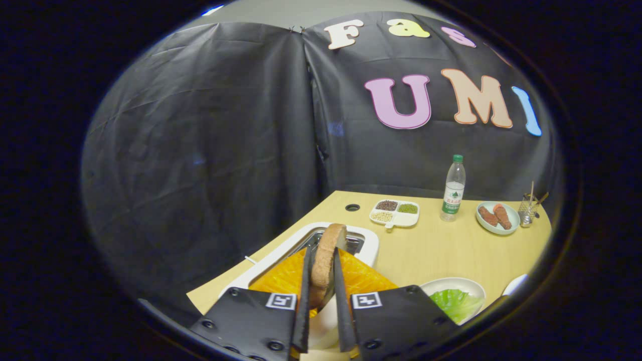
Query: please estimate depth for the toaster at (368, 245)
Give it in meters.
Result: 0.189 m
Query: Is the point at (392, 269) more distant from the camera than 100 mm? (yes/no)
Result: yes
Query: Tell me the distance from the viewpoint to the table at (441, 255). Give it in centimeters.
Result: 30.3 cm
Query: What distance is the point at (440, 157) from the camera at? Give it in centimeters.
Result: 65.4 cm
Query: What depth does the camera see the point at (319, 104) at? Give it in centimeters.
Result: 87.9 cm
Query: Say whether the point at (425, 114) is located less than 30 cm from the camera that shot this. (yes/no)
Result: no
